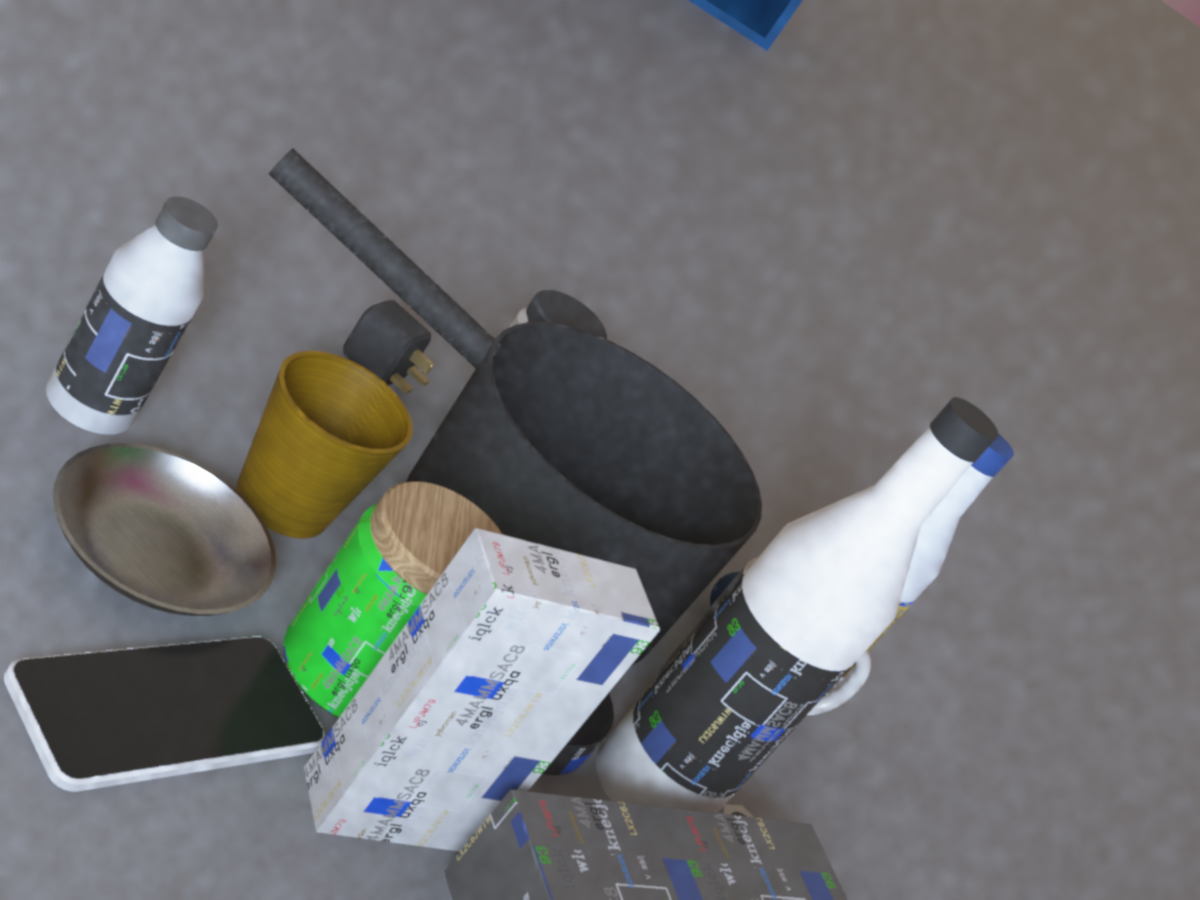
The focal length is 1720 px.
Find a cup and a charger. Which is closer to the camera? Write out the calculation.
Cup: at (310, 460), depth: about 95.1 cm
Charger: at (390, 345), depth: about 114.5 cm
Compare the depths: 95.1 < 114.5
Closer: cup
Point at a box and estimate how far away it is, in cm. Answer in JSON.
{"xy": [478, 692], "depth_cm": 79.6}
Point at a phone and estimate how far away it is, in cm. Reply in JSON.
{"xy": [161, 710], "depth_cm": 82.7}
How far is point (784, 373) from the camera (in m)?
1.563
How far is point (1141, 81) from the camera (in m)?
3.929
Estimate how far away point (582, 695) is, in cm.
81.9
